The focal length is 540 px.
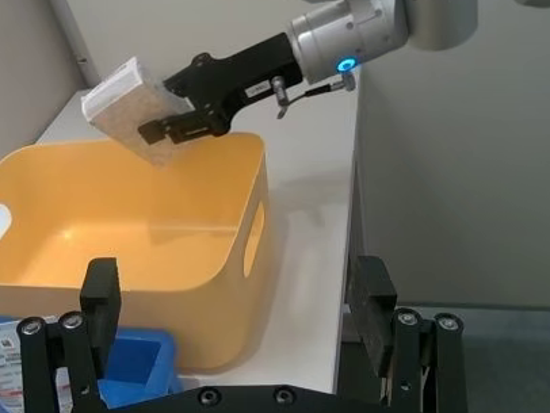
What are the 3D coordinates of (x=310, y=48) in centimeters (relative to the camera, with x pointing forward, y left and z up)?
(42.6, -2.7, 12.5)

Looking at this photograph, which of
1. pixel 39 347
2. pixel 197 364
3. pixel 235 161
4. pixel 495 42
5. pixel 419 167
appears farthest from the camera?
pixel 419 167

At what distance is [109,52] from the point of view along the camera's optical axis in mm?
827

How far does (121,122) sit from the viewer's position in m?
0.435

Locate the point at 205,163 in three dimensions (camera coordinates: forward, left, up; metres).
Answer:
(0.494, 0.066, 0.040)

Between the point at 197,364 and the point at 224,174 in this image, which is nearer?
the point at 197,364

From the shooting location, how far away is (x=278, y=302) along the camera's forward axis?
47.5 centimetres

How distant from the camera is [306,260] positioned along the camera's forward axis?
0.510 m

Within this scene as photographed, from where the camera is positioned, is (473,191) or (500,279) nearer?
(473,191)

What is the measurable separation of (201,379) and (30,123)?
50.9 cm

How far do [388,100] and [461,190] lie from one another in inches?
8.53

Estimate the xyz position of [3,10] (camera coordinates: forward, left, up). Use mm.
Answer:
(693, 371, 269)

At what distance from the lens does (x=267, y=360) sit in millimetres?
431

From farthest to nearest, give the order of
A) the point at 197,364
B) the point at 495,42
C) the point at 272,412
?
1. the point at 495,42
2. the point at 197,364
3. the point at 272,412

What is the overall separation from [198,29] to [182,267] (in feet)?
1.388

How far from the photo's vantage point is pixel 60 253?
1.781 feet

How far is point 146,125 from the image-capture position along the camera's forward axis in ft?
1.457

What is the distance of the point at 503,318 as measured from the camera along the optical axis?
46.38 inches

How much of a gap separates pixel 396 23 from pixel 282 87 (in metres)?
0.098

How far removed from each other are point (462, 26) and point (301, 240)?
0.764 ft

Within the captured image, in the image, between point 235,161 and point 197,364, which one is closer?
point 197,364

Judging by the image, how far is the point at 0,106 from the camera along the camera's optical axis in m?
0.680

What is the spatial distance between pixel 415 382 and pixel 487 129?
30.57 inches
